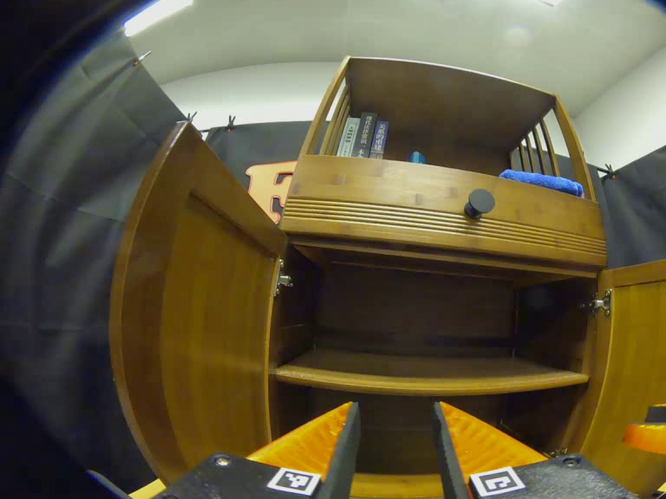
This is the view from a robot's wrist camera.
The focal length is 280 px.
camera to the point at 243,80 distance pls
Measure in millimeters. 1532
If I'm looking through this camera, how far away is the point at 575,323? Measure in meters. 0.359
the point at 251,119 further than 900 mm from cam yes
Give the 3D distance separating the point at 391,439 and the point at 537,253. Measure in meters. 0.631
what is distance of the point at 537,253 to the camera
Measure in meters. 0.326
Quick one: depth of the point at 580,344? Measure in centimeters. 32.6
